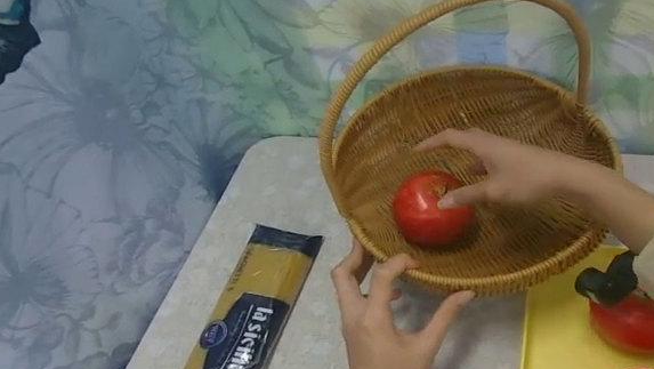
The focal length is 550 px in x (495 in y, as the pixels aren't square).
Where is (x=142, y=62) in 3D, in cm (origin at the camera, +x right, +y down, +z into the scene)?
(-18.7, -14.0, 62.1)

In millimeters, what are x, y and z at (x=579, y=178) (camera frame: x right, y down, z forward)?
(183, -6, 376)

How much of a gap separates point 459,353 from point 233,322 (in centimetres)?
21.8

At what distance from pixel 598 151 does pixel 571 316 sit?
0.181 metres

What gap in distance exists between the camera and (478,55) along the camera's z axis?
0.562m

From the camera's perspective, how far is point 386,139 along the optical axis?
60.4 centimetres

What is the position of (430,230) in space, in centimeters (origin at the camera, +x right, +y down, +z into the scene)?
(10.1, 5.0, 52.8)

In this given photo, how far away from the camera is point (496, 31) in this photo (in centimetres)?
53.4

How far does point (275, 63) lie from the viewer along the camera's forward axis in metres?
0.643

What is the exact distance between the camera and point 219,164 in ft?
2.534

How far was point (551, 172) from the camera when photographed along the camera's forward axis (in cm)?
39.2

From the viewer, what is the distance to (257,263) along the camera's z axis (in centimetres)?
59.2

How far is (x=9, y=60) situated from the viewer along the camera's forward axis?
0.467 meters

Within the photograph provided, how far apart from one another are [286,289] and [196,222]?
0.158 m

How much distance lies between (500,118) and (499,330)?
10.08 inches

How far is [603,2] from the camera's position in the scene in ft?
1.497
